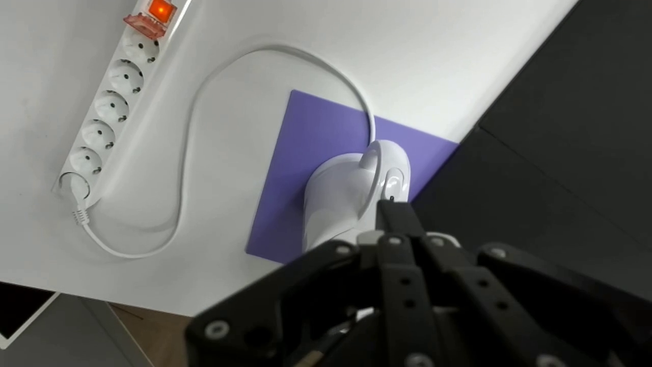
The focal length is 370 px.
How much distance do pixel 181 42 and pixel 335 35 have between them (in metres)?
0.185

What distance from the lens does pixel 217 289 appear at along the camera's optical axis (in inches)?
23.50

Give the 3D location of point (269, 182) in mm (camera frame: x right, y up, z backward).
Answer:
(-82, 4, -521)

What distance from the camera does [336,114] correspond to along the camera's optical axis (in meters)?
0.481

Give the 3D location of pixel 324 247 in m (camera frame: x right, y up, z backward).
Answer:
(-0.001, -0.020, -0.122)

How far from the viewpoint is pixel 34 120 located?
49.2 cm

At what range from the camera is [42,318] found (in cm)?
137.2

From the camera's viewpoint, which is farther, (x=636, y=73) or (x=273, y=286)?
(x=636, y=73)

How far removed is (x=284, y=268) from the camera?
0.110m

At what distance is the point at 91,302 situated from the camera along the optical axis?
155.9cm

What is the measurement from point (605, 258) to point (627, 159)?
16.1cm

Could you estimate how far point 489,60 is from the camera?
1.484 feet

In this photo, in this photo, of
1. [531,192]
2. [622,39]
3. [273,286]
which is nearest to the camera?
[273,286]

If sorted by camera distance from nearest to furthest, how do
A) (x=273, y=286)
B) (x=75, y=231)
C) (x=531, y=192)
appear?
(x=273, y=286), (x=531, y=192), (x=75, y=231)

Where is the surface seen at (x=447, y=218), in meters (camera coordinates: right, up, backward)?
(0.173, -0.047, -0.539)

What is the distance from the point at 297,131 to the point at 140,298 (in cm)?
38.3

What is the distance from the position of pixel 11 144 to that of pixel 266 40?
0.377m

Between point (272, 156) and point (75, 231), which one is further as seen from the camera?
point (75, 231)

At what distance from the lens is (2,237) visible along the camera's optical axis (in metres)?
0.564

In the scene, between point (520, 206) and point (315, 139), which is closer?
point (315, 139)

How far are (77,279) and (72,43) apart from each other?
1.184 ft

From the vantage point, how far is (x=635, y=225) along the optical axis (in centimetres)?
53.6

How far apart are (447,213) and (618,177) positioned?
228 millimetres
